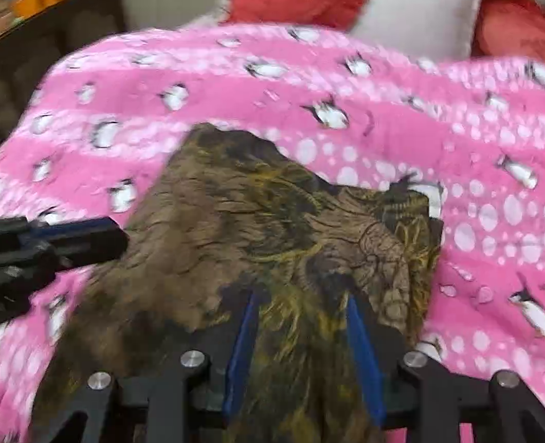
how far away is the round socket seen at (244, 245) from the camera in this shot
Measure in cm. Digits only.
Not found.
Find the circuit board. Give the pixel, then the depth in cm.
Circuit board not visible.
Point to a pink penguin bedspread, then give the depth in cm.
(518, 185), 22.6 cm
